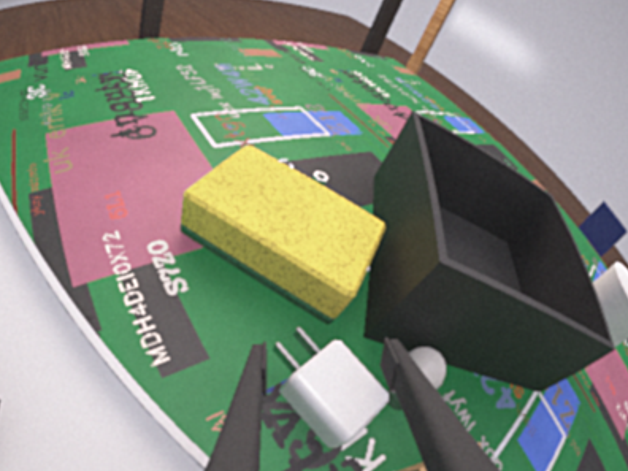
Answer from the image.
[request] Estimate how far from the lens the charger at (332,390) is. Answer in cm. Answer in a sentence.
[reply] From where the picture was taken, the charger at (332,390) is about 12.7 cm away.
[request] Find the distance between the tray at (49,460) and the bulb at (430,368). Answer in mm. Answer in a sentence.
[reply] The real-world distance between the tray at (49,460) and the bulb at (430,368) is approximately 166 mm.
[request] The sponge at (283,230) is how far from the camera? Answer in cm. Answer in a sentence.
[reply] Measured from the camera, the sponge at (283,230) is 16.2 cm away.
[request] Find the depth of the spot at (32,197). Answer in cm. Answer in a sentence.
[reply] The camera is separated from the spot at (32,197) by 15.4 cm.
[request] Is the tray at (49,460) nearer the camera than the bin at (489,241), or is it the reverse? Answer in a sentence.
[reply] The nearer to the camera, of the tray at (49,460) and the bin at (489,241), is the tray.
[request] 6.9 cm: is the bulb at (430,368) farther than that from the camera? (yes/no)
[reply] Yes
